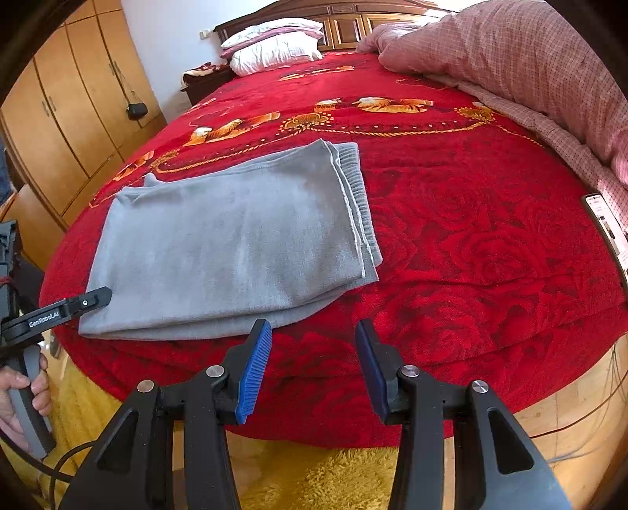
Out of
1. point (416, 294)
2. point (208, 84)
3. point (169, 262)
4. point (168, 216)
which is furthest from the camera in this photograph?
point (208, 84)

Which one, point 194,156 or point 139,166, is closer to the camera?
point 194,156

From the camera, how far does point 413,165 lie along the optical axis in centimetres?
21.0

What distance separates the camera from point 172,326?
15.3cm

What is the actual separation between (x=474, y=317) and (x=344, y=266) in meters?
0.086

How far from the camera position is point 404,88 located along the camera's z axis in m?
0.404

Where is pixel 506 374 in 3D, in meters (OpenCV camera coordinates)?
(0.113, 0.065, 0.097)

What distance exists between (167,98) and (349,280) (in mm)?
2829

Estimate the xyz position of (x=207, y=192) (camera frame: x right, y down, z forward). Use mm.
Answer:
(-101, -67, 207)

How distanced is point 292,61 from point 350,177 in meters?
1.418

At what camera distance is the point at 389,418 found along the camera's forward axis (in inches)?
2.46

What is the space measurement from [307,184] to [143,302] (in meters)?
0.171

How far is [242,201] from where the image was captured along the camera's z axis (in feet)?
0.623

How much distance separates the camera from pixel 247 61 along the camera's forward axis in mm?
1019

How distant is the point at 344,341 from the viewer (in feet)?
0.424

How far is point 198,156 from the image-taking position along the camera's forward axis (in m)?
0.323

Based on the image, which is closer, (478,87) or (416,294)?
(416,294)

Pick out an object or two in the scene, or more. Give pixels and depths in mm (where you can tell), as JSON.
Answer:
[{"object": "gray pants", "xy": [235, 243], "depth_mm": 173}, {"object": "puffy pink checked quilt", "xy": [522, 55]}, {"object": "plush red bedspread", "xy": [451, 235], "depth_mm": 155}]
